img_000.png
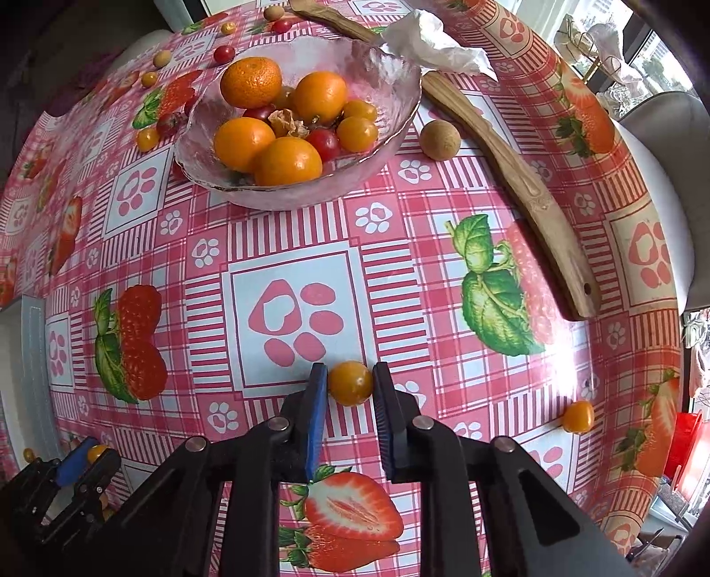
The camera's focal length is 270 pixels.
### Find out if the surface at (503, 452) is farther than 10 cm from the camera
no

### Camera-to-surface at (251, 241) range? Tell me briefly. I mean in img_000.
14.1 cm.

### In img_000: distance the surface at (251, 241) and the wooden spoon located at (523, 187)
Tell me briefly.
About 16.2 cm apart.

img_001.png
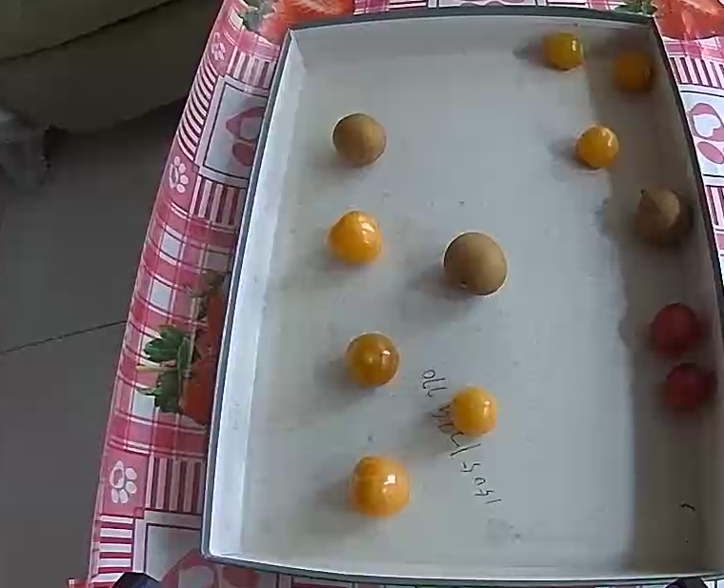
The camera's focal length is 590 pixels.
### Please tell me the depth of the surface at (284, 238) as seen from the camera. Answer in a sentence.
I'd estimate 29.7 cm.

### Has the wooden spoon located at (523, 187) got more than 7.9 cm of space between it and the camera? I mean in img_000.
yes

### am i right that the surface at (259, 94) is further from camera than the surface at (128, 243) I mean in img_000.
no

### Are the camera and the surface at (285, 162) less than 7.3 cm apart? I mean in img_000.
no

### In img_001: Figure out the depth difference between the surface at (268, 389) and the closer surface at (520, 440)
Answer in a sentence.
It's 3.6 cm farther away.

